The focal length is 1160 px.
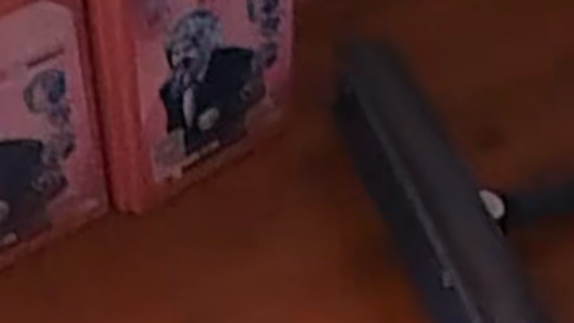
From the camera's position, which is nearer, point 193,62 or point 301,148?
point 193,62

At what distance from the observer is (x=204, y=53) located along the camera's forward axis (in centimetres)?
68.7

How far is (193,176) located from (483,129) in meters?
0.220

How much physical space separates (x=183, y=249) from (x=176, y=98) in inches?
3.93

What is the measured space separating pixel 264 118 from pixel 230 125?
3.8 centimetres

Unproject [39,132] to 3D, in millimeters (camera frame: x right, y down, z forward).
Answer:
(-140, -16, 661)

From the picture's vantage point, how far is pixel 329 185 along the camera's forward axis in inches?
30.33

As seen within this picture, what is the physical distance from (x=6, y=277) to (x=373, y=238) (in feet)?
0.741

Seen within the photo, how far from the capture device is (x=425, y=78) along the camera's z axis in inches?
33.28

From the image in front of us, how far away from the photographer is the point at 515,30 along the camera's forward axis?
873 millimetres

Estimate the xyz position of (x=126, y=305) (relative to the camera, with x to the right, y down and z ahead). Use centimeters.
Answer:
(-9.6, 8.6, 70.7)

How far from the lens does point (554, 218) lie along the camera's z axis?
74.6cm

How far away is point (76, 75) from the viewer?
25.62 inches

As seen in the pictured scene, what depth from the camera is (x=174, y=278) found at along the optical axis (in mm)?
724

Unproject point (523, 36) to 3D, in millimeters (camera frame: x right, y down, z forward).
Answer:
(179, -95, 873)

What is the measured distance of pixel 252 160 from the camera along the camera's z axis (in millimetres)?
772

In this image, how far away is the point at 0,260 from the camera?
27.42 inches

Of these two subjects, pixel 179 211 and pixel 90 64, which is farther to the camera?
pixel 179 211

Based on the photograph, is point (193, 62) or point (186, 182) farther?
point (186, 182)

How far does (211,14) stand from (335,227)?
0.559 ft

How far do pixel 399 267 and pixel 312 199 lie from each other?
7.6cm
